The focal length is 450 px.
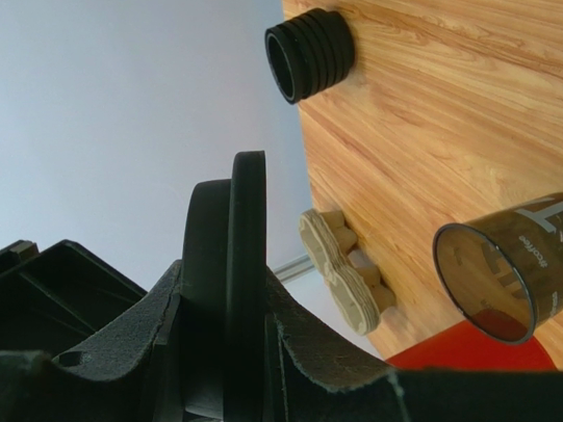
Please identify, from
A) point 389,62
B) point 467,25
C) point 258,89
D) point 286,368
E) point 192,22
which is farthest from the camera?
point 258,89

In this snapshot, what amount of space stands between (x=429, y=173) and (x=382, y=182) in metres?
0.106

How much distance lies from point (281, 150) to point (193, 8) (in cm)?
30.6

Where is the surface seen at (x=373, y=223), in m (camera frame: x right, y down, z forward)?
(0.130, 0.019, 0.675)

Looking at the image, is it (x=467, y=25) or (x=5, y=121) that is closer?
(x=467, y=25)

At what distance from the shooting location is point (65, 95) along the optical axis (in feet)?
2.152

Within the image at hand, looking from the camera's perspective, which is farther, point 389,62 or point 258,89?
point 258,89

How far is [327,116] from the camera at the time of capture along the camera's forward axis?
0.668 meters

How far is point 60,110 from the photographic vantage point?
0.665 m

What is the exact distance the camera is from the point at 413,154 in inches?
19.98

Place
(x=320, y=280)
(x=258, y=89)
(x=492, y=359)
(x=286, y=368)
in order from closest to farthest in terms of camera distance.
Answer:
(x=286, y=368) → (x=492, y=359) → (x=258, y=89) → (x=320, y=280)

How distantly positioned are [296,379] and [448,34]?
388mm

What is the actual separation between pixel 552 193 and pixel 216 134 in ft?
1.822

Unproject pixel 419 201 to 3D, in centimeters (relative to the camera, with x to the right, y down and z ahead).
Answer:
(15.5, -1.1, 53.4)

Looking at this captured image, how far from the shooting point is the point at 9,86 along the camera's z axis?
0.619m

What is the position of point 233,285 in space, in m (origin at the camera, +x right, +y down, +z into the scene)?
(-0.011, 0.018, 0.105)

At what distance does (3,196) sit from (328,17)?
0.577m

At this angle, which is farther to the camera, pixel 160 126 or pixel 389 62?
pixel 160 126

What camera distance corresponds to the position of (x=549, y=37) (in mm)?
312

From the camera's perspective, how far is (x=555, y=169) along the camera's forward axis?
0.350 meters

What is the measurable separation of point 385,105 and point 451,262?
0.223 meters

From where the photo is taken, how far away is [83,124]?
69.0cm

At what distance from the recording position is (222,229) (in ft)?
0.375
